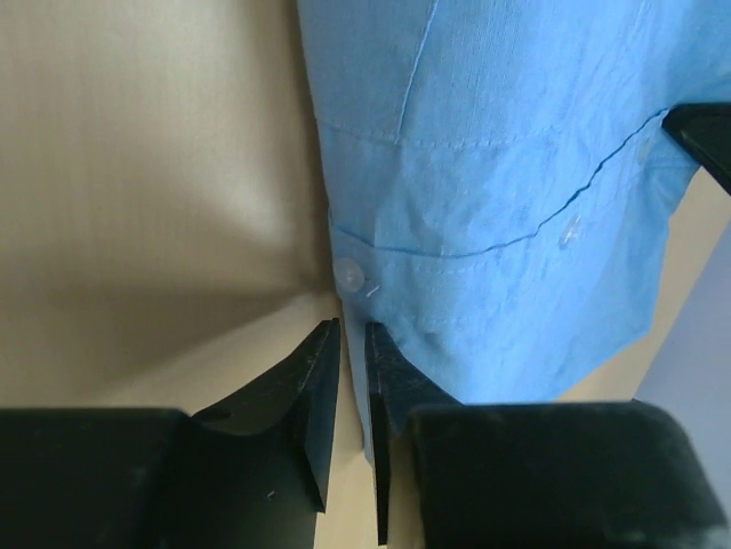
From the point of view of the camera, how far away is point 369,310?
6.01 inches

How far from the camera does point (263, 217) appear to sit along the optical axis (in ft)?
0.441

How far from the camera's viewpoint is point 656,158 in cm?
22.4

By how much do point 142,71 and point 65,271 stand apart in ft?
0.164

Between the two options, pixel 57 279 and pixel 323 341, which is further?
pixel 323 341

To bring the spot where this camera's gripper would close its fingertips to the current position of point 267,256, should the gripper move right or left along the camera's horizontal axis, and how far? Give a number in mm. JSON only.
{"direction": "left", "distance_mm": 26}

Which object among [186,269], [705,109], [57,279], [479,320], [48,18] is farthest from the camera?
[705,109]

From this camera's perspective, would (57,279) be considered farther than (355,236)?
No

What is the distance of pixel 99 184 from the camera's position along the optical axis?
10.3cm

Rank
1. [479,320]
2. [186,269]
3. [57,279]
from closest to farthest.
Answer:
[57,279], [186,269], [479,320]

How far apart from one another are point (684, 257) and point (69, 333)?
61.2 cm

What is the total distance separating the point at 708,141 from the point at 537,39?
0.145 meters

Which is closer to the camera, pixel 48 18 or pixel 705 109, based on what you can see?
pixel 48 18

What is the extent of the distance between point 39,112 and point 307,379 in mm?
80

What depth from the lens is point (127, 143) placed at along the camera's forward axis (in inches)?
4.03

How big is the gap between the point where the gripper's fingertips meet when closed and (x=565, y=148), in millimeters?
102

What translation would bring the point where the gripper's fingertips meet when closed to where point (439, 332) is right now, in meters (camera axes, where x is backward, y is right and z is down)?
(-0.012, 0.031, 0.002)

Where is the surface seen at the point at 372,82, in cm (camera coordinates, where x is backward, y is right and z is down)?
(-11.1, 0.1, -4.9)

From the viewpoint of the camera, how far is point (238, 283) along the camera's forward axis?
0.139 metres

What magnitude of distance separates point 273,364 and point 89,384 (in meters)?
0.059

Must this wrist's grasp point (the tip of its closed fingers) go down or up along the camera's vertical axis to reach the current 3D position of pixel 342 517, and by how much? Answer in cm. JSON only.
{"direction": "down", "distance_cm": 11.8}

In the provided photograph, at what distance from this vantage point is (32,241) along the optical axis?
9.9 centimetres

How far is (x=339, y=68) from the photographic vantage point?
4.40 inches

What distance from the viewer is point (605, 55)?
15.4 centimetres

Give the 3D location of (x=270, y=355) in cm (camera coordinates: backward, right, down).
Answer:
(-16.0, -3.5, 2.7)

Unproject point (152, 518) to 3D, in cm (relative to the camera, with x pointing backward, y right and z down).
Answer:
(-3.7, -1.8, 2.0)
